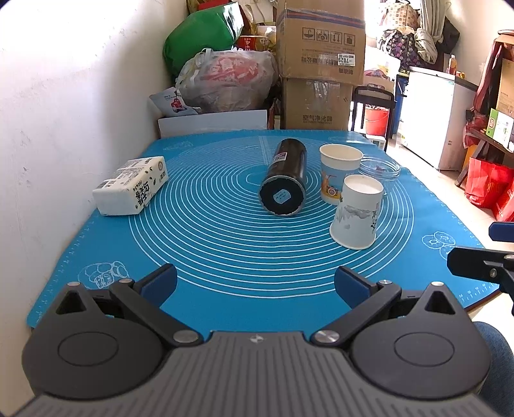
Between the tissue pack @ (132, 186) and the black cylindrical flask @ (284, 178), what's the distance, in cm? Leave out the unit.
23.0

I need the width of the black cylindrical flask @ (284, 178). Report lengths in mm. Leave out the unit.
60

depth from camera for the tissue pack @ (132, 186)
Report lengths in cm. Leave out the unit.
33.2

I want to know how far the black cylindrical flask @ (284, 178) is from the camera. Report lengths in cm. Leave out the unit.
32.2

